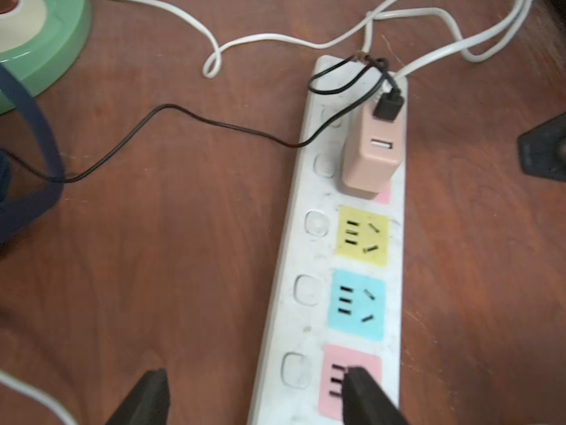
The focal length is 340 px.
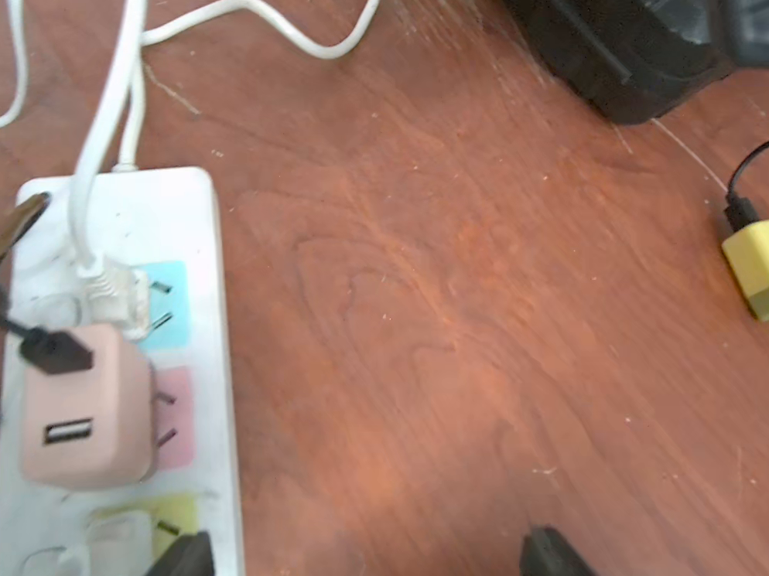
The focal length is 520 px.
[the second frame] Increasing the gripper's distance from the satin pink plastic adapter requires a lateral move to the right.
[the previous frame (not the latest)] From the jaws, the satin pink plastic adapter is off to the right as seen in the photo.
